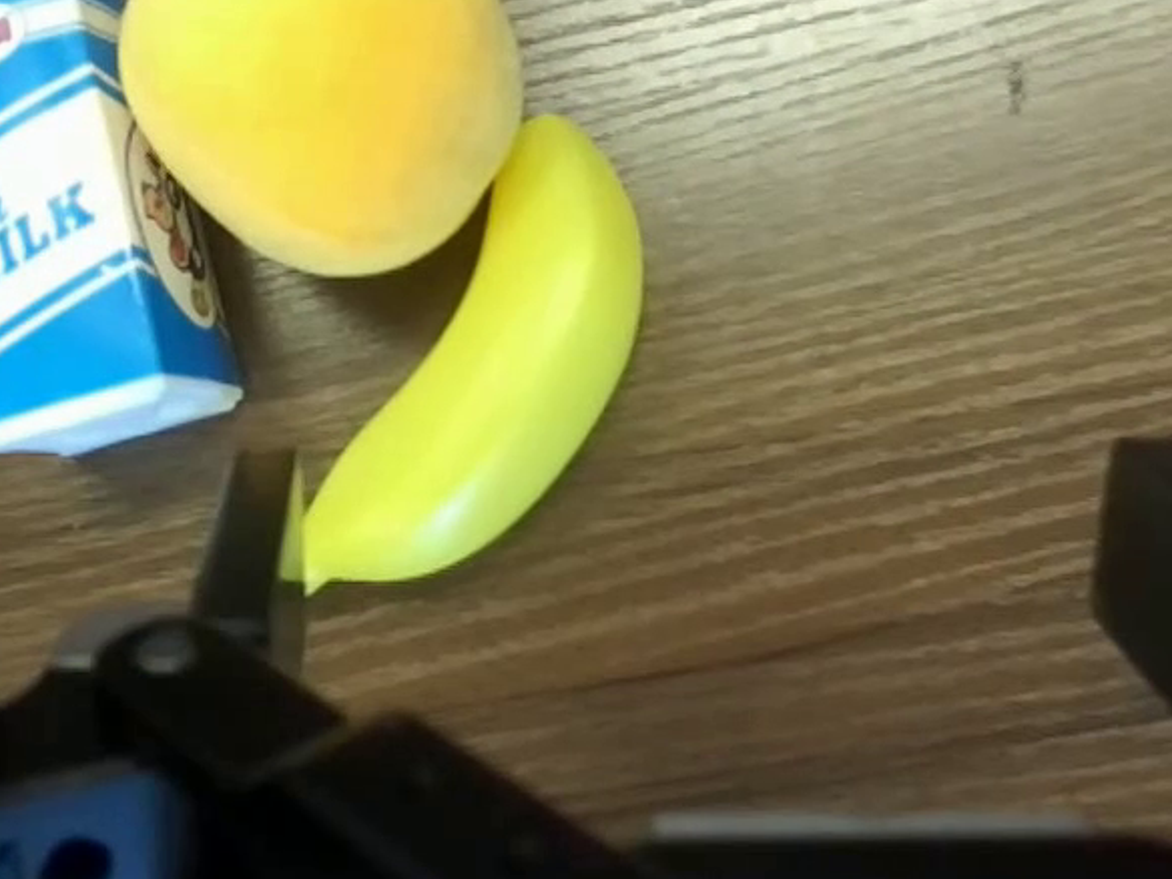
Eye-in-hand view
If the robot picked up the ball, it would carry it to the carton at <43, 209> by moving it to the left in the frame.
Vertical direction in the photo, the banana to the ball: up.
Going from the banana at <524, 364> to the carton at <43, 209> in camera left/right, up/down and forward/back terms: 79 mm left, 25 mm up and 6 mm back.
